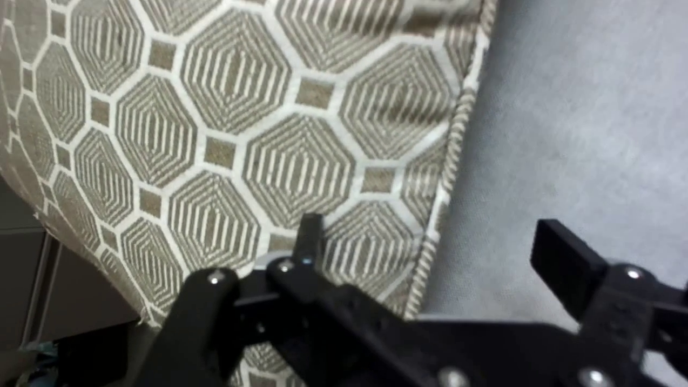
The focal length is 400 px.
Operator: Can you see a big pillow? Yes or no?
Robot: yes
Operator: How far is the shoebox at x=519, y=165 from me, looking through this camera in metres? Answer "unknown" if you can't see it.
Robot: unknown
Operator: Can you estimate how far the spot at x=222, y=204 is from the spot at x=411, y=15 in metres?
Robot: around 0.110 metres
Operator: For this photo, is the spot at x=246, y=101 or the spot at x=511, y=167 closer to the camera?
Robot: the spot at x=246, y=101
